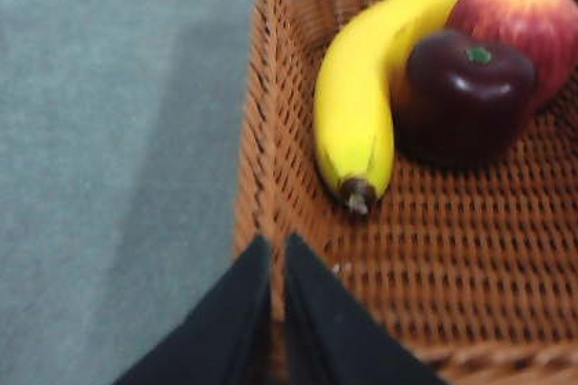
Question: Judging by the image, how wide do you think the item at (x=464, y=95) is? A rough figure will do.
Answer: About 54mm.

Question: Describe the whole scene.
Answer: A brown woven basket on a grey-green surface holds a yellow banana, a dark purple round fruit with a green spot on top, and a red and yellowish fruit behind it. The fruit is grouped toward the top of the view, and the near part of the basket is empty. The black tips of a gripper reach in from the bottom edge.

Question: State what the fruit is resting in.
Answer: A brown woven basket

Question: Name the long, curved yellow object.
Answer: A banana

